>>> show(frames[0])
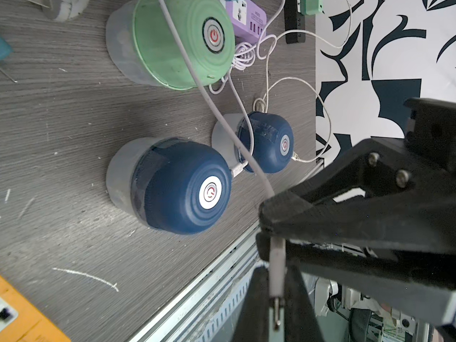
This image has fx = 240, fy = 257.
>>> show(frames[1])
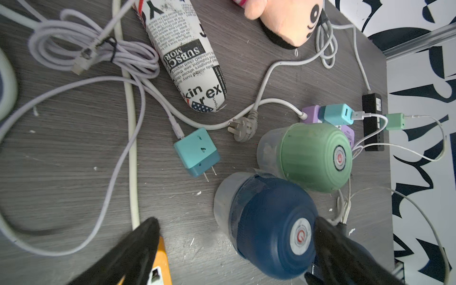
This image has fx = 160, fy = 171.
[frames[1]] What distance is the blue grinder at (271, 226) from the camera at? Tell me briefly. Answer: The blue grinder at (271, 226) sits about 132 mm away.
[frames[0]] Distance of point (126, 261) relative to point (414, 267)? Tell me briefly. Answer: Around 301 mm, point to point.
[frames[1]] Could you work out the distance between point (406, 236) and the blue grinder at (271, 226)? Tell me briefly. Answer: I'd say 760 mm.
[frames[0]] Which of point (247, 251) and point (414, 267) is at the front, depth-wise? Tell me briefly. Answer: Point (414, 267), by the look of it.
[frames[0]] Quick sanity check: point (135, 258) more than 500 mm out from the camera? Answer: No
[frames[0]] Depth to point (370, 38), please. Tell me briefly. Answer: Looks like 620 mm.
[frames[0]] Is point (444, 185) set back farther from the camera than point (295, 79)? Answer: No
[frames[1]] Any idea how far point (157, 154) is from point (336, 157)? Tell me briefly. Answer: They're about 209 mm apart.
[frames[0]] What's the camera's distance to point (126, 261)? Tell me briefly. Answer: 320 mm.
